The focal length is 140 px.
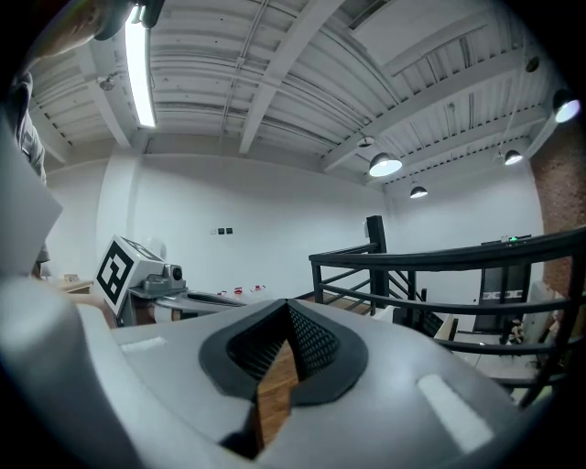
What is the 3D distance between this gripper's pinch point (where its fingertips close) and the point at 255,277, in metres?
2.197

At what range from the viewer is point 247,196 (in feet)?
7.225

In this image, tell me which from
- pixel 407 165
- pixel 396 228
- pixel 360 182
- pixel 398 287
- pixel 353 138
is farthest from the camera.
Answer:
pixel 396 228

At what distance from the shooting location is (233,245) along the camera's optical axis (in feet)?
6.634

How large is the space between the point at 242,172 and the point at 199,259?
5.072 feet

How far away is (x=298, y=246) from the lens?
100.43 inches

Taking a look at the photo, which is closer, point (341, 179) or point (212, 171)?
point (212, 171)

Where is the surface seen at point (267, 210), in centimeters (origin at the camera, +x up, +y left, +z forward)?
(35.1, 36.6, 234.9)

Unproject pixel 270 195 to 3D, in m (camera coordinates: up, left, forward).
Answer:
(0.621, 0.327, 2.396)

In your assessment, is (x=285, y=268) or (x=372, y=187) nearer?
(x=285, y=268)

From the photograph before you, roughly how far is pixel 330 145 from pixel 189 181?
2.666 meters

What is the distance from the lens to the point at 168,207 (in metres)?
1.599

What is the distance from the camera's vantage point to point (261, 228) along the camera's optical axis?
7.428 feet

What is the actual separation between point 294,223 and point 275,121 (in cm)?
179.3

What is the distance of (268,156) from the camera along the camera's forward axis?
7.940ft

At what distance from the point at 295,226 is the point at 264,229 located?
1.986 feet

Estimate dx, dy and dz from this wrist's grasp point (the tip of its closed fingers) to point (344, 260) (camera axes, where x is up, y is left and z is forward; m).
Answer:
(-0.127, -0.341, 0.678)

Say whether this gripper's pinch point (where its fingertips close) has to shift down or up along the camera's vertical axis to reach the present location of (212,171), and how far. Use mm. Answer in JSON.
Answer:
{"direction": "up", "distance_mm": 994}

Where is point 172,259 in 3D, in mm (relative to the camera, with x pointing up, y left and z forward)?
(-406, 1619, 1568)

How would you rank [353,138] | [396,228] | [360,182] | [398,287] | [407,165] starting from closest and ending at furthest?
1. [398,287]
2. [353,138]
3. [407,165]
4. [360,182]
5. [396,228]

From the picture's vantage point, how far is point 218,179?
6.539 ft

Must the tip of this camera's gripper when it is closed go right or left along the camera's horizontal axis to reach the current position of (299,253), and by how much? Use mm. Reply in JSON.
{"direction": "right", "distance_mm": 209}

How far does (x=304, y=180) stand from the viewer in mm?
2787

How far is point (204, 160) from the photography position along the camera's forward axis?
1.888m

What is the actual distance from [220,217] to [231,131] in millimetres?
1467

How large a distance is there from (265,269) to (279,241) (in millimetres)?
538

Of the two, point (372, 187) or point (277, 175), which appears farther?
point (372, 187)
